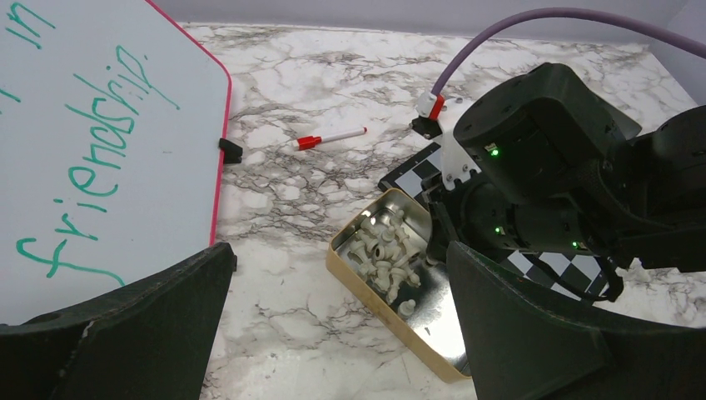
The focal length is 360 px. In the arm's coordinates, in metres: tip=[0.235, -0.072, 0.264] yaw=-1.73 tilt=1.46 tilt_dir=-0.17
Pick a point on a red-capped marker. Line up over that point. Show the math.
Red-capped marker: at (307, 142)
Spot straight below the gripper: (310, 362)
Offset right in the picture ≈ -0.023 m
Offset up in the picture ≈ 0.273 m
Picture right, in the arm's axes = (cos(yaw), sin(yaw)) = (cos(-1.73), sin(-1.73)) = (-0.159, -0.987)
Picture up, in the arm's axes = (-sin(yaw), cos(yaw)) = (0.987, -0.159)
Move = offset right * picture right + offset up * picture up = -0.023 * (-0.159, -0.987) + 0.273 * (0.987, -0.159) = (0.273, -0.021) m
New position = tip + move = (0.235, -0.072) + (0.273, -0.021) = (0.508, -0.093) m
Length of the move = sqrt(0.273^2 + (-0.021)^2) = 0.274 m
Already lined up (within 0.02 m)? 0.274 >= 0.02, so no
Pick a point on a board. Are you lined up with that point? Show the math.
Board: at (116, 87)
Spot straight below the gripper: (310, 362)
Offset right in the picture ≈ -0.203 m
Offset up in the picture ≈ 0.211 m
Picture right, in the arm's axes = (cos(yaw), sin(yaw)) = (cos(-1.73), sin(-1.73)) = (-0.159, -0.987)
Picture up, in the arm's axes = (-sin(yaw), cos(yaw)) = (0.987, -0.159)
Move = offset right * picture right + offset up * picture up = -0.203 * (-0.159, -0.987) + 0.211 * (0.987, -0.159) = (0.241, 0.167) m
New position = tip + move = (0.235, -0.072) + (0.241, 0.167) = (0.476, 0.095) m
Length of the move = sqrt(0.241^2 + 0.167^2) = 0.293 m
Lined up (within 0.02 m)? 0.293 >= 0.02, so no
